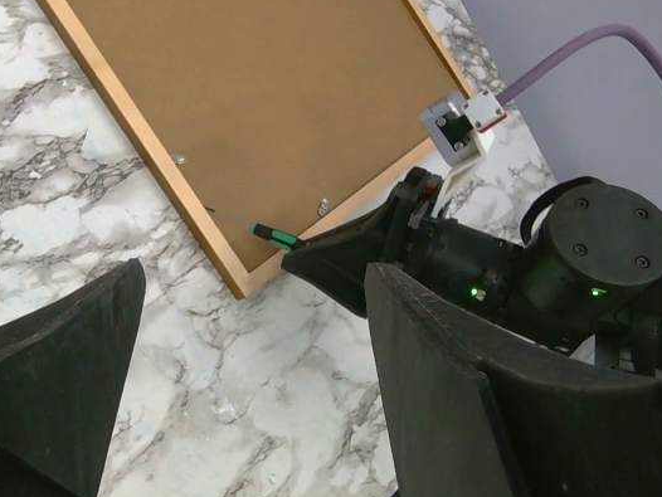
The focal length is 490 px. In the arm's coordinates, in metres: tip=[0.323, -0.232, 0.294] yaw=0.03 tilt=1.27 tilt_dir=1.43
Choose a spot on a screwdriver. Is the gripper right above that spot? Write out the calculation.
Screwdriver: at (276, 234)
Spot straight below the gripper: (105, 348)
Gap right in the image ≈ 0.111 m
Gap up in the image ≈ 0.089 m
Image right, in the arm's axes = (cos(yaw), sin(yaw)) = (cos(0.03), sin(0.03)) = (1.000, 0.030)
Image up, in the arm's axes = (-sin(yaw), cos(yaw)) = (-0.030, 1.000)
Move = gap right × image right + gap up × image up = 0.111 × (1.000, 0.030) + 0.089 × (-0.030, 1.000) = (0.108, 0.092) m
Target = tip + move = (0.323, -0.232) + (0.108, 0.092) = (0.431, -0.140) m
Distance to move = √(0.108² + 0.092²) = 0.142 m
Lined up (within 0.02 m)? 0.142 ≥ 0.02, so no
